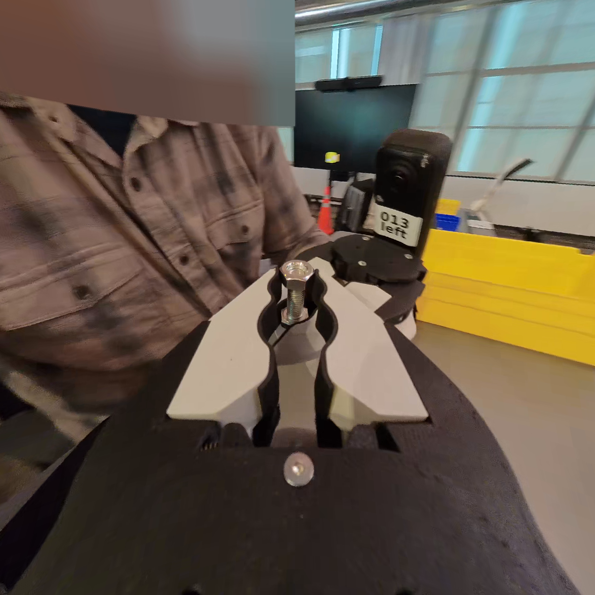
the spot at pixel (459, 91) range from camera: 3.838 meters.
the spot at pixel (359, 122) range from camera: 3.267 meters.
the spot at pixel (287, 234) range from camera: 0.455 meters.
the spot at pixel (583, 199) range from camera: 3.751 meters.
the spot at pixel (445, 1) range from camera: 2.984 meters.
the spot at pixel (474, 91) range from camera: 3.763 meters.
